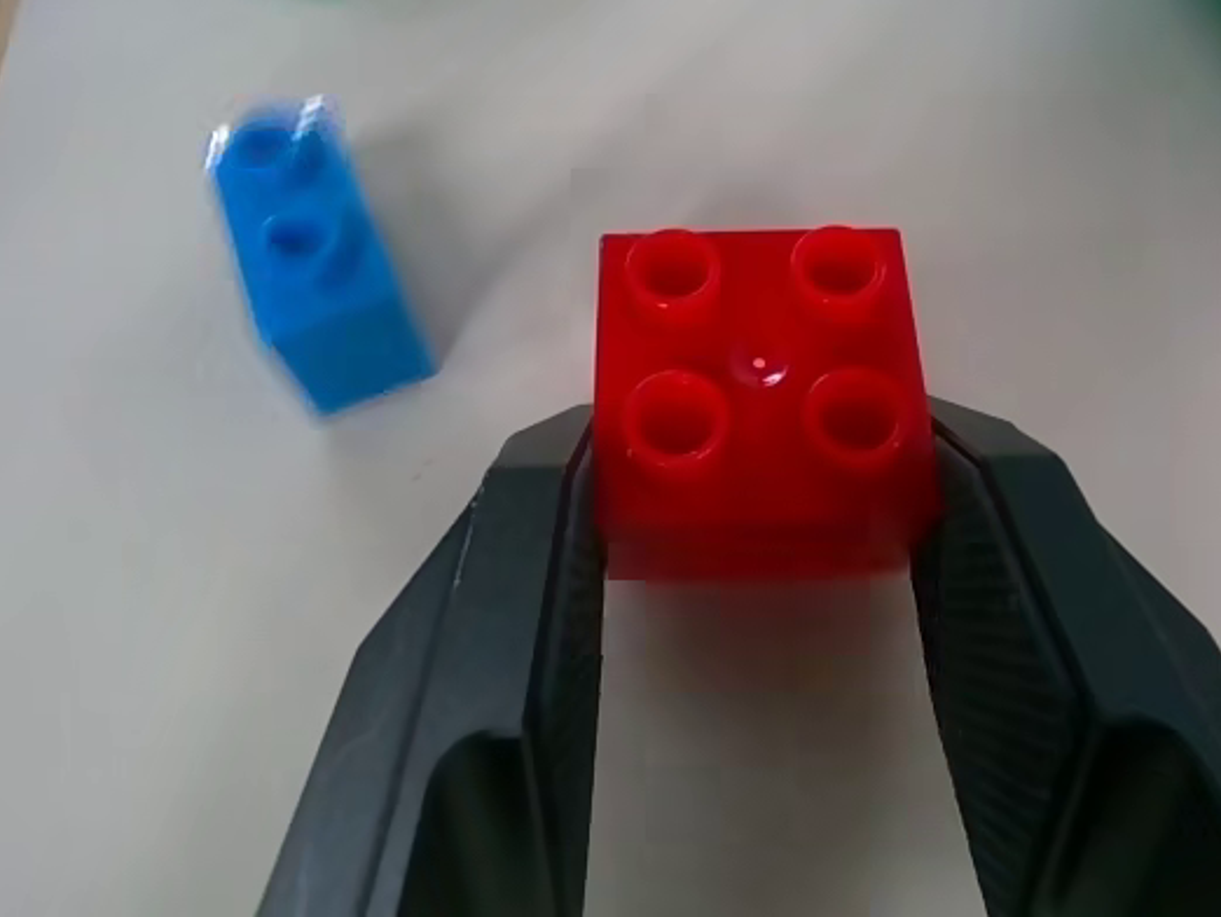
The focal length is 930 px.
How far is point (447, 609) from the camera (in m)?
0.064
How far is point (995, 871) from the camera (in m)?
0.070
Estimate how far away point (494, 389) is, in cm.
11.5
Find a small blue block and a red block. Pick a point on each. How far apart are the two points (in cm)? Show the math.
Small blue block: pixel (328, 302), depth ~ 10.1 cm
Red block: pixel (763, 438), depth ~ 8.2 cm
Gap across the image ~ 4.8 cm
Depth gap = 10.1 - 8.2 = 1.9 cm
Distance = sqrt(gap across the image**2 + depth gap**2) = sqrt(4.8**2 + 1.9**2) = 5.2 cm
